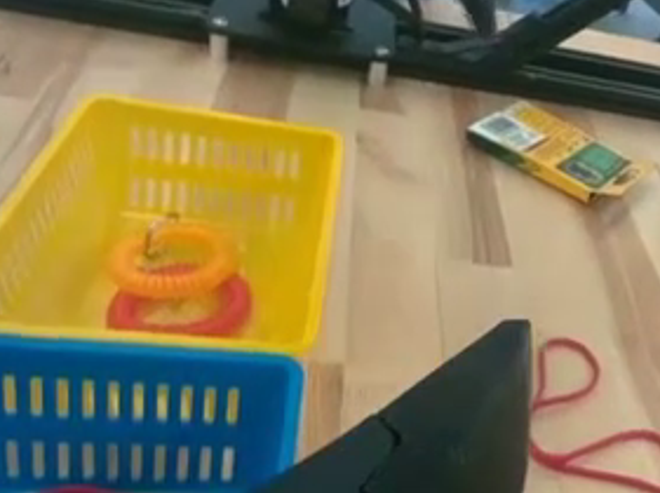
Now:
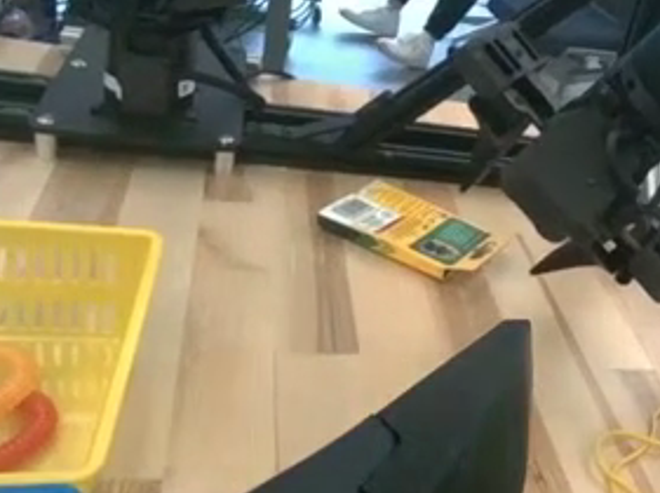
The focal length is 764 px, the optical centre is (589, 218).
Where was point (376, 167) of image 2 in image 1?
[518, 89]
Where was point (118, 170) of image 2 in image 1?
[281, 74]
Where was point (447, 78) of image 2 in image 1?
[588, 6]
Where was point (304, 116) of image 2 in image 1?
[449, 33]
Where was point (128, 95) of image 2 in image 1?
[293, 2]
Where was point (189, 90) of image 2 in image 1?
[347, 0]
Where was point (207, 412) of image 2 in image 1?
[379, 307]
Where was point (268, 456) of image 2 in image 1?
[436, 354]
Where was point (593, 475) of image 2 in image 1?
out of view
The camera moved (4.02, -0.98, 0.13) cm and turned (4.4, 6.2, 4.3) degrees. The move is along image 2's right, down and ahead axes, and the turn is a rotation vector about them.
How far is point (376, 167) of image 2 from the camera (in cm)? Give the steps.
In image 1: (518, 89)
Lens distortion: small
Without the rotation = (518, 89) rotated by (-4.4, -6.2, -4.3) degrees = (427, 156)
Parallax in x = 427 - 376 = 51 px
Pixels from centre = 427 - 589 = -162 px
Depth = (focal length * move right - pixels from centre * move ahead) / parallax = (764 * 4.02 - (-162) * 0.13) / 51 = (3071.28 - (-21.06)) / 51 = 3092.34 / 51 = 60.6 cm
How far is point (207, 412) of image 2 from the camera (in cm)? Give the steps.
In image 1: (379, 307)
Lens distortion: small
Without the rotation = (379, 307) rotated by (-4.4, -6.2, -4.3) degrees = (294, 391)
Parallax in x = 294 - 207 = 87 px
Pixels from centre = 294 - 589 = -295 px
Depth = (focal length * move right - pixels from centre * move ahead) / parallax = (764 * 4.02 - (-295) * 0.13) / 87 = (3071.28 - (-38.35)) / 87 = 3109.63 / 87 = 35.7 cm
